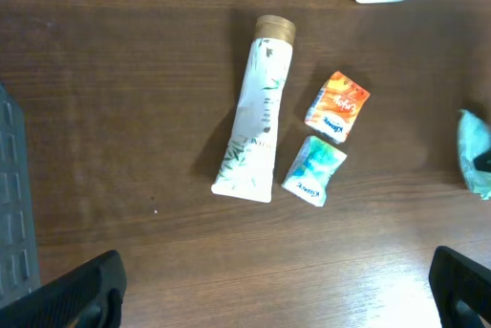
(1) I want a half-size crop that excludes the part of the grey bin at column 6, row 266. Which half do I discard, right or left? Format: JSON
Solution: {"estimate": "left"}
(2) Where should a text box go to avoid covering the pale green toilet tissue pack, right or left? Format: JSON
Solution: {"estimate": "left"}
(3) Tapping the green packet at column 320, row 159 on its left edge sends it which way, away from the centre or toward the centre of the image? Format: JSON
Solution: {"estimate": "away from the centre"}
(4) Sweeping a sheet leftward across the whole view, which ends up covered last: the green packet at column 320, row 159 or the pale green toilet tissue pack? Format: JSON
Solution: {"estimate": "the green packet"}
